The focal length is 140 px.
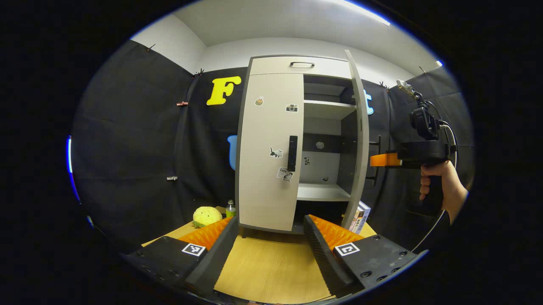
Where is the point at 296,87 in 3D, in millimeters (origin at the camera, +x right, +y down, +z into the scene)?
(110, -328, 508)

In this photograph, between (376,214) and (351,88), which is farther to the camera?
(376,214)

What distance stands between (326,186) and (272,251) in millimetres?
499

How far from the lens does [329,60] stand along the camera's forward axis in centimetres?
46.8

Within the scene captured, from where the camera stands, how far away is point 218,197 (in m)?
1.03

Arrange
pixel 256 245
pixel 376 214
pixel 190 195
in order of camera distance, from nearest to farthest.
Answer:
pixel 256 245 → pixel 376 214 → pixel 190 195

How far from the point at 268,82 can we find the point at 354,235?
63.9 cm

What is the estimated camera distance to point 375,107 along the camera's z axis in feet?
2.47

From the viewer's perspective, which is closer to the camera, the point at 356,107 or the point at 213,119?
the point at 356,107

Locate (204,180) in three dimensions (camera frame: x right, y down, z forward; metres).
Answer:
(-0.550, 0.249, 1.019)

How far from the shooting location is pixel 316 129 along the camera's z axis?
77.9 cm

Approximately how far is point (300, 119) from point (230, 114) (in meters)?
0.66

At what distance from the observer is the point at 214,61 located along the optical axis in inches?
38.81

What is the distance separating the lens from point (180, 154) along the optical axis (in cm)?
94.7

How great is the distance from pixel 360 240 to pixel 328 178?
77.7 centimetres

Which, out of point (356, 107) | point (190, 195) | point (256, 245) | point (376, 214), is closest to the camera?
point (356, 107)

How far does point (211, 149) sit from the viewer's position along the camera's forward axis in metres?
1.00

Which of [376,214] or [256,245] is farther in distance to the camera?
[376,214]

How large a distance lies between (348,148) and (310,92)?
454 mm

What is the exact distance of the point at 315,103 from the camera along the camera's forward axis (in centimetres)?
53.8

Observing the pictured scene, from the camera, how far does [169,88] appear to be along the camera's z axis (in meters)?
0.75

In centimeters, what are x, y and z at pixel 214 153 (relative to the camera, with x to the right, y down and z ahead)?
(-43.6, -1.2, 99.8)

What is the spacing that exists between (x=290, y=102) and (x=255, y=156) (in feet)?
0.97
